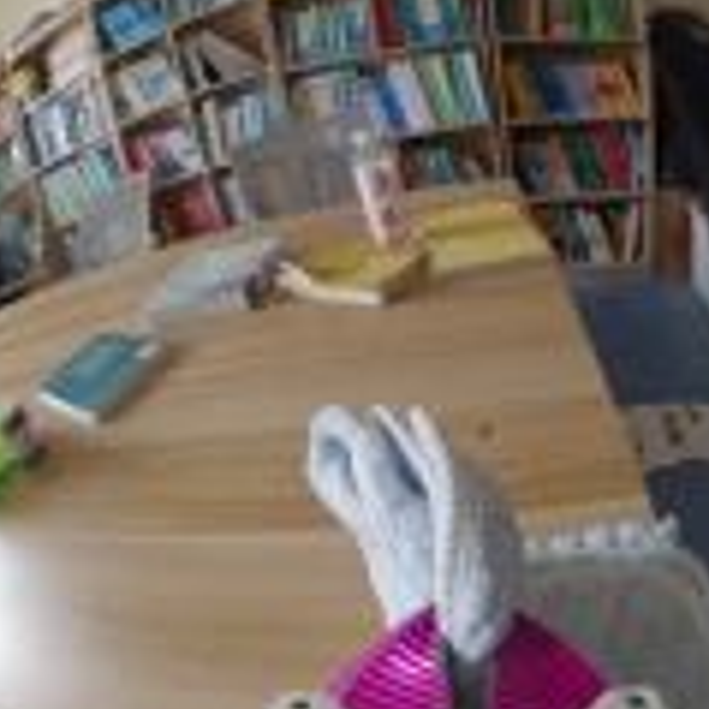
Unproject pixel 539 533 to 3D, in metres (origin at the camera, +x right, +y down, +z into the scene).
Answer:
(0.137, 0.135, 0.361)

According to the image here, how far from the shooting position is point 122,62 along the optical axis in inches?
75.95

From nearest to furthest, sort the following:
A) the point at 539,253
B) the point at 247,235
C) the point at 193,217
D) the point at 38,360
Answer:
the point at 539,253
the point at 38,360
the point at 247,235
the point at 193,217

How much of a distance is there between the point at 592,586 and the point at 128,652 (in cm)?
37.0

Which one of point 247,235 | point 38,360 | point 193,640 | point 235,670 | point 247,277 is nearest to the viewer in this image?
point 235,670

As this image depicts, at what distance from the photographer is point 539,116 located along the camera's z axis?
1.785m

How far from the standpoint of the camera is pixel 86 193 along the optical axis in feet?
7.291

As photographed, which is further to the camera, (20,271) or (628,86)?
(20,271)

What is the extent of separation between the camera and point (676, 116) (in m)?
1.455

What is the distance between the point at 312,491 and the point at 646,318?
1679mm

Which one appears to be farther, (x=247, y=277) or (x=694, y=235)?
(x=694, y=235)

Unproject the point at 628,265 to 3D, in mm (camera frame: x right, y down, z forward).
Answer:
(1153, -411, 1997)

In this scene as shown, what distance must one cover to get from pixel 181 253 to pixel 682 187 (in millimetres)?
1826

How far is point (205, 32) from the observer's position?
179.0 cm

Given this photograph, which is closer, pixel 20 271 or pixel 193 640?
pixel 193 640

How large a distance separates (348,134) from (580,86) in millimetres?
953

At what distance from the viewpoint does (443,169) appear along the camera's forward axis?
78.06 inches

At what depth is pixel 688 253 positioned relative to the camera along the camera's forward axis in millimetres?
1849

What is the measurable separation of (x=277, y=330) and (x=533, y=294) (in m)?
0.354

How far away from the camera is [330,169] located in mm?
1612

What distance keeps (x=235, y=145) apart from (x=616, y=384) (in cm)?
140.2

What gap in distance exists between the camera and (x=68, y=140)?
6.911 feet

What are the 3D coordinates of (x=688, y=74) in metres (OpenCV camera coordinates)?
(1.143, -1.082, 1.411)
